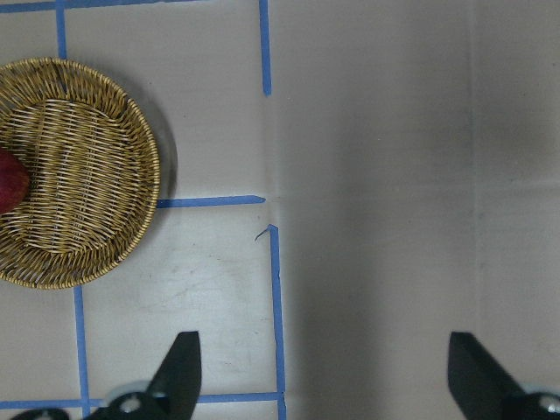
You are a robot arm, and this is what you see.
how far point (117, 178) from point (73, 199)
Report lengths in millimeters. A string stretched from point (117, 178) to point (73, 199) would measure 59 mm.
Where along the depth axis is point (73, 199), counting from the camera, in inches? Seen from the camera, point (73, 199) lies at a depth of 18.6 in.
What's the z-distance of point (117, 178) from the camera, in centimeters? The distance from the camera to point (117, 178) is 47.3 cm.
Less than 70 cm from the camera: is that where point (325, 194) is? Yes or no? Yes
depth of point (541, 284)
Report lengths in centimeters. Along the camera's viewing axis, point (541, 284) is 47.8 cm out.
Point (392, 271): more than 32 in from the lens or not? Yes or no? No
